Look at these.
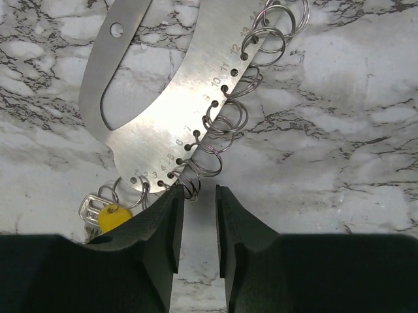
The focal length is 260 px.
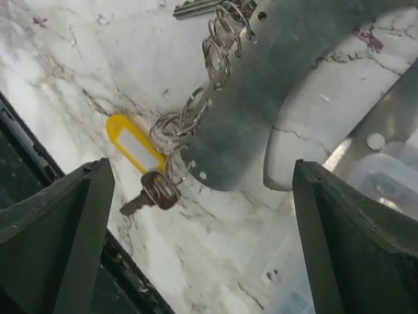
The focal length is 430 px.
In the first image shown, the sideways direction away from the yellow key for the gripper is right.
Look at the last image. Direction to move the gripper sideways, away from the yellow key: right.
